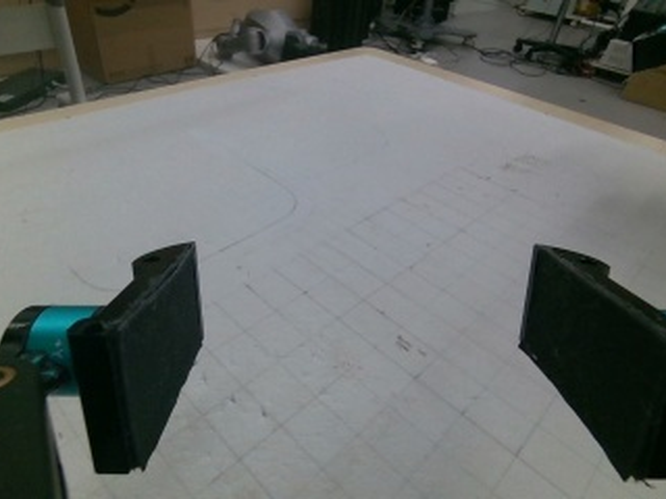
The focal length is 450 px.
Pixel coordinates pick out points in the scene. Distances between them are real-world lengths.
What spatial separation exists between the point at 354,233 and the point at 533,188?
0.165 metres

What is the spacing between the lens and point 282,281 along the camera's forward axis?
243 millimetres

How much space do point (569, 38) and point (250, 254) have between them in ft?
12.741

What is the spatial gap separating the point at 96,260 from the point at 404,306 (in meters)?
0.167

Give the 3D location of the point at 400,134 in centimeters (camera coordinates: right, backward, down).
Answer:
(6.1, -41.5, -10.5)

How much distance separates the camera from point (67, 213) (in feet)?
0.892

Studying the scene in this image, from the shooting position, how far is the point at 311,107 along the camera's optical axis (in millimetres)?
446

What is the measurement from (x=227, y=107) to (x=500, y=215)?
266mm

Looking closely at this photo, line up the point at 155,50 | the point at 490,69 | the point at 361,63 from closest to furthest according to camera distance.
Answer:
the point at 361,63, the point at 155,50, the point at 490,69

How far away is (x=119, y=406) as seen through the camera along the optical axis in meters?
0.066

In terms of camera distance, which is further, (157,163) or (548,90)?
(548,90)

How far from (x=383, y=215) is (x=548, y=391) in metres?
0.146

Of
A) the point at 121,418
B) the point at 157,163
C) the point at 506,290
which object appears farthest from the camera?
the point at 157,163

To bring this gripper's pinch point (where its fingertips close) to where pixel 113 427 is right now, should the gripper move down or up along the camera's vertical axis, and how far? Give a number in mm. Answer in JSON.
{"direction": "down", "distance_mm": 20}

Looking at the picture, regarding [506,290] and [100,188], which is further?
[100,188]

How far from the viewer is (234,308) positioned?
0.224 m

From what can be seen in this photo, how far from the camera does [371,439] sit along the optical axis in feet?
0.582

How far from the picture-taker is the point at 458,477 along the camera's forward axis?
16.9cm

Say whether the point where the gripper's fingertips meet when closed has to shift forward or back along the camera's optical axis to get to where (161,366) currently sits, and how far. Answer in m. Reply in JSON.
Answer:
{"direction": "back", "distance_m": 0.034}

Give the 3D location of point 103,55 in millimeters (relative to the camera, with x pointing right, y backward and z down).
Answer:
(-1076, -2067, -910)

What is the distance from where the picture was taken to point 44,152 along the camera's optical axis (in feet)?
1.068

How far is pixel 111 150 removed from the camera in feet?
1.106

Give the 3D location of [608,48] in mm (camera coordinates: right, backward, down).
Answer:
(1753, -2907, -1278)

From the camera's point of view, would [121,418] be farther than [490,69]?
No

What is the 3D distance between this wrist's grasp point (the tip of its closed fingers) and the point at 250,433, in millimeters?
96

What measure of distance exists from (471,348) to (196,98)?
1.150 ft

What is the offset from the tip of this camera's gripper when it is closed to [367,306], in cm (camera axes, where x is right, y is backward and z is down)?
(1.2, -12.2, 2.2)
